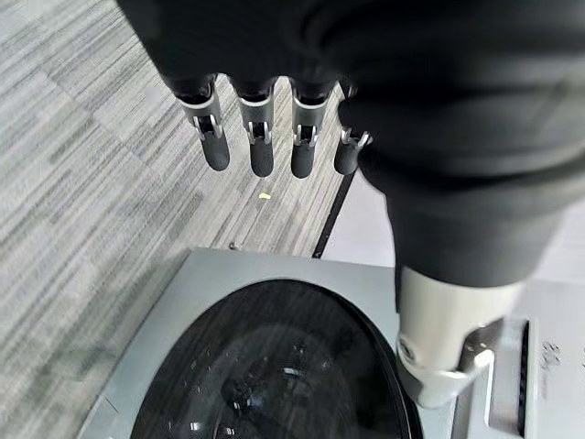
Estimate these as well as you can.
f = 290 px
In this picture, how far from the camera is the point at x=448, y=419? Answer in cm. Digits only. 29.0
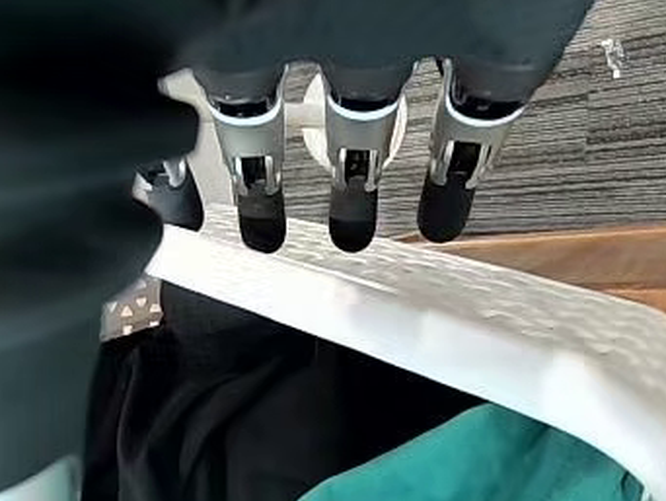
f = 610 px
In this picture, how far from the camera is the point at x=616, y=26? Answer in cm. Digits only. 61.2
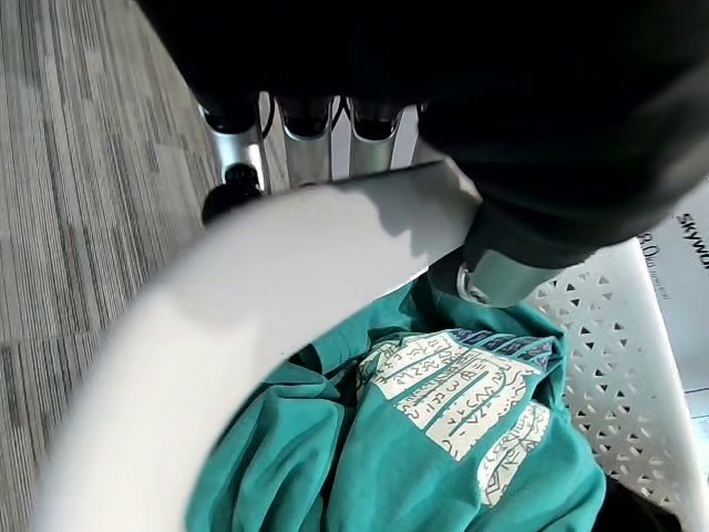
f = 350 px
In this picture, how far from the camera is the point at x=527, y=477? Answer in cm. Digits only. 16.7
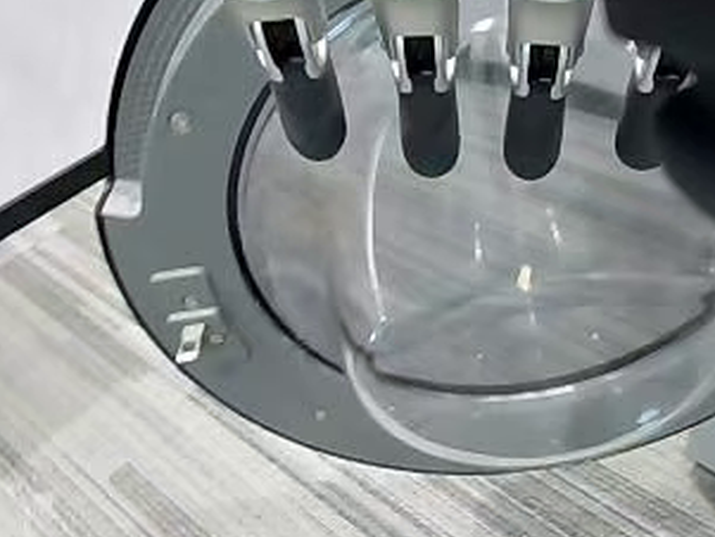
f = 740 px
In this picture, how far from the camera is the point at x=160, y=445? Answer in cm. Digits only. 90.8
